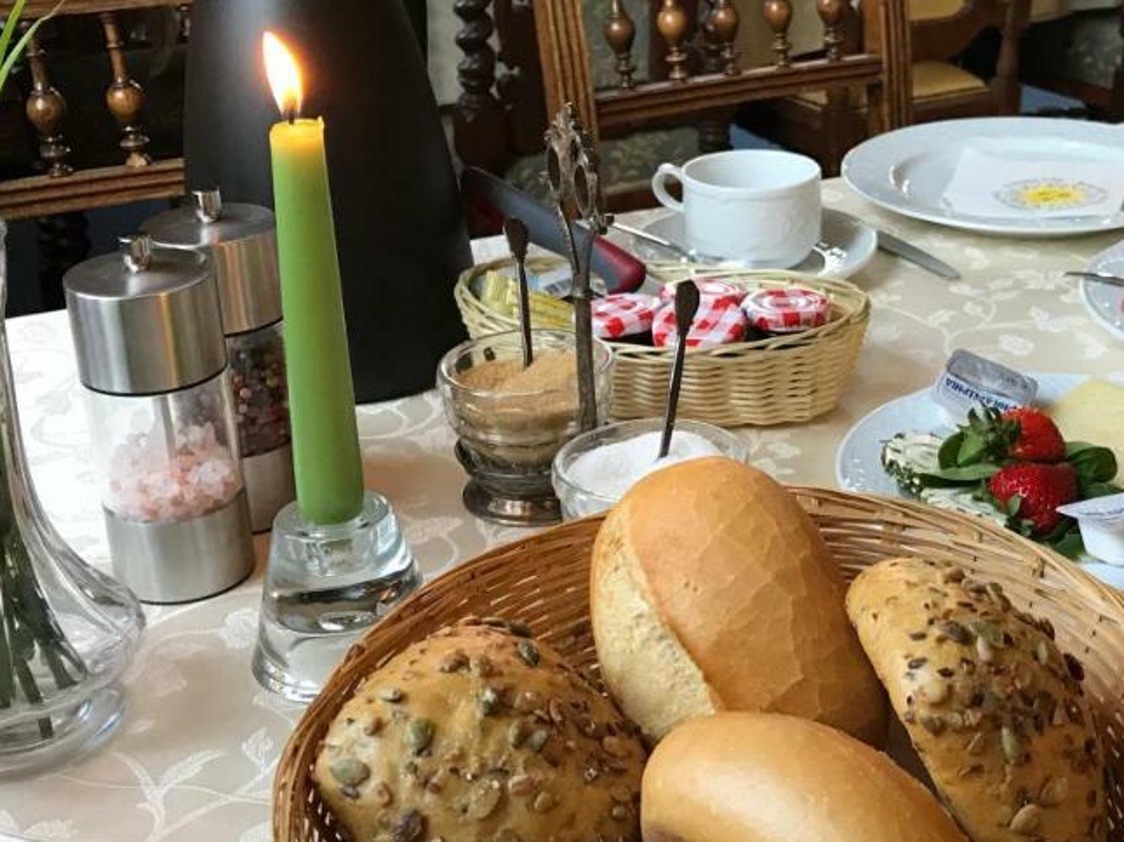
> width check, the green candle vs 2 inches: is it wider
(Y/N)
N
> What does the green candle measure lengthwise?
6 inches
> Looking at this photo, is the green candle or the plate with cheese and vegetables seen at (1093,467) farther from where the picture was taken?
The plate with cheese and vegetables
